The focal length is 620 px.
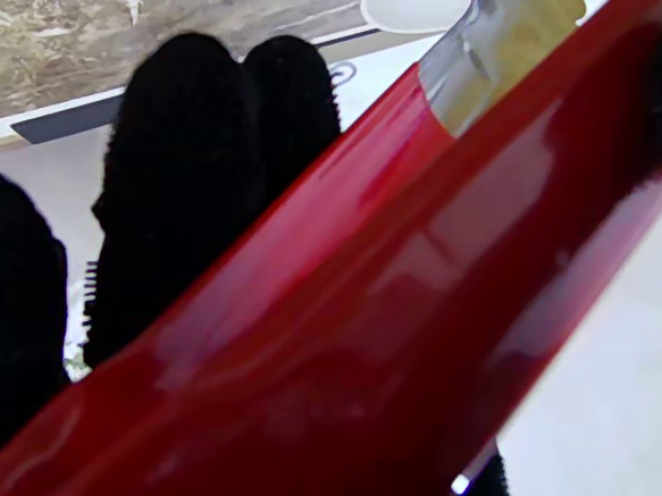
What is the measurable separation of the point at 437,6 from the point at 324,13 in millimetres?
85

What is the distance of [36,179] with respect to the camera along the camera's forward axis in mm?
473

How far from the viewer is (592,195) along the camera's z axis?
8.2 cm

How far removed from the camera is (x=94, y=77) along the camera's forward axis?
1.219 ft

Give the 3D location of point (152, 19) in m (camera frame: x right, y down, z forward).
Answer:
(-0.094, -0.120, 0.313)

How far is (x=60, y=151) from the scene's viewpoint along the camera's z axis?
478mm

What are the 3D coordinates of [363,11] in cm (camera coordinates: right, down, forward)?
(1.5, -11.4, 29.4)

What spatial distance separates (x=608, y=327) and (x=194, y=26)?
461 millimetres

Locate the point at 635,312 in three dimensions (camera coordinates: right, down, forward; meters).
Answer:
(0.280, 0.059, 0.601)

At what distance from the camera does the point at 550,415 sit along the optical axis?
1.871 feet

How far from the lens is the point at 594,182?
3.24 inches

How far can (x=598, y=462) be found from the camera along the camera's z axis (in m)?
0.573

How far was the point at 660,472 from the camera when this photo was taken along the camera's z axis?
1.912ft

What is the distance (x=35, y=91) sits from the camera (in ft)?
1.176
